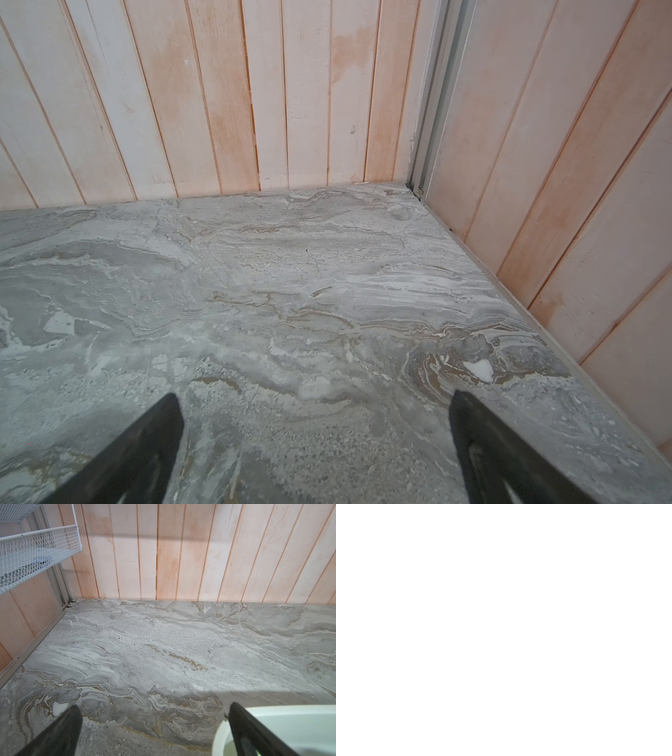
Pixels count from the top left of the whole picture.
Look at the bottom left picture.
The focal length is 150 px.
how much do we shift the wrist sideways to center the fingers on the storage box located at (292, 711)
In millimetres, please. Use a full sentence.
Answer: With respect to the gripper tips, the lateral displacement of the storage box located at (292, 711) is 125 millimetres right.
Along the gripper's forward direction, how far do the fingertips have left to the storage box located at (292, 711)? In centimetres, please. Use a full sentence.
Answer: The axial distance from the jaws to the storage box located at (292, 711) is 2.6 centimetres.
